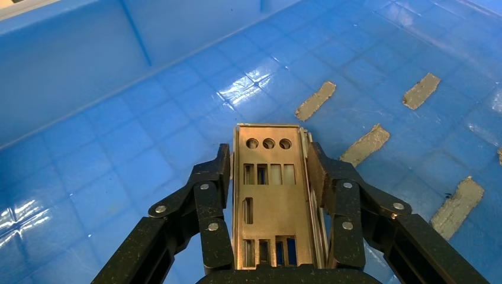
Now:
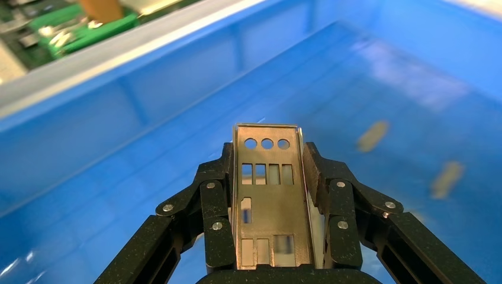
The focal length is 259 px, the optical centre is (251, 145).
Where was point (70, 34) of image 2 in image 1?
out of view
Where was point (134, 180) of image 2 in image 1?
[135, 127]
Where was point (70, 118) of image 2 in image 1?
[56, 43]
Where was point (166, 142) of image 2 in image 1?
[173, 87]
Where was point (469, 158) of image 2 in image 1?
out of view
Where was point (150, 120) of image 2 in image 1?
[155, 60]
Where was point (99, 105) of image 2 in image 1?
[93, 30]
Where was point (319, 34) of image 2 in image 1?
out of view
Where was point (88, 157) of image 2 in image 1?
[82, 98]
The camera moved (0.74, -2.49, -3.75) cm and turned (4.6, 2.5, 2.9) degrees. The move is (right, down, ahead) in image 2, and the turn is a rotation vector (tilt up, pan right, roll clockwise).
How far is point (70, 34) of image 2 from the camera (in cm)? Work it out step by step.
Same point in image 1: out of view, so can't triangulate
Depth by eye: about 155.9 cm
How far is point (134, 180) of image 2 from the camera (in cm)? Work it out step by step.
Same point in image 1: (135, 127)
Lens distortion: small
With the camera's turn undone = (135, 127) rotated by (-4.6, -2.5, -2.9) degrees = (121, 154)
Shift in y = 154 - 180 = -26 px
Pixels from centre = 154 - 145 = 9 px
Depth = (focal length * move down - pixels from centre * move ahead) / shift = (259 * (-2.49) - 9 * (-3.75)) / (-26) = (-644.91 - (-33.75)) / (-26) = -611.16 / (-26) = 23.5 cm
